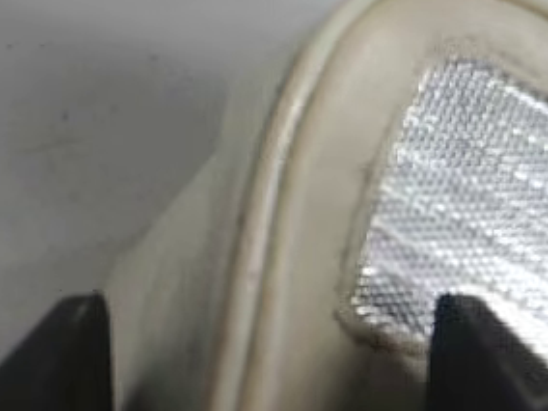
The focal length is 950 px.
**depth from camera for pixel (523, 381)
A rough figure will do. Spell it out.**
ten centimetres

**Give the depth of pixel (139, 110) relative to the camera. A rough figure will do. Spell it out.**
twenty-nine centimetres

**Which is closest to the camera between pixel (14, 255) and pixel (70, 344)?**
pixel (70, 344)

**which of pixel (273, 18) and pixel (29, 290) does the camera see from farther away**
pixel (273, 18)

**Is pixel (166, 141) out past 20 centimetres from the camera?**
yep

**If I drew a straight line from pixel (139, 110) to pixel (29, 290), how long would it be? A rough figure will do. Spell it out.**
six centimetres

